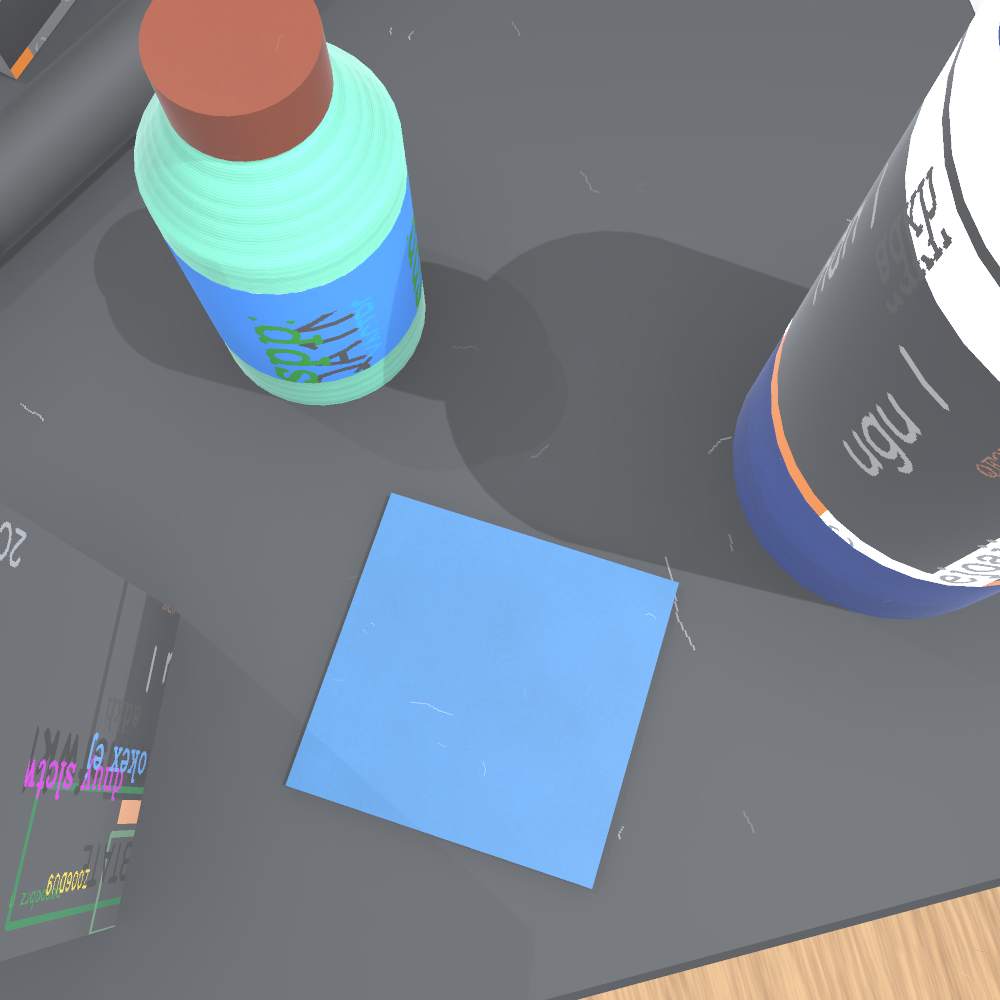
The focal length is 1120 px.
1. Need depth of the bottle at (281, 194) from the camera. A rough figure will do. Say it as you would aloud.
one hundred ninety-seven millimetres
2. Need depth of the point at (315, 207) from the camera. A rough figure will do. Say it as you would aloud.
two hundred one millimetres
3. Need depth of the point at (293, 292) from the camera. A rough figure will do. Say it as you would aloud.
two hundred seventeen millimetres
4. Need depth of the tile at (486, 689) from the camera. A rough figure will do. Say it as you would aloud.
two hundred fifty-four millimetres
5. Need depth of the point at (936, 149) from the camera. A rough figure will do. Say it as you would aloud.
one hundred forty-seven millimetres
6. Need depth of the point at (566, 789) from the camera. A rough figure will do. Say it as you would aloud.
two hundred forty-eight millimetres
7. Where along the depth axis is the point at (875, 158), counting from the camera? A rough figure will do. Say it as you would aloud.
two hundred ninety-five millimetres
8. Which of the point at (534, 524) or the point at (379, 212) is the shorter distance from the camera?
the point at (379, 212)
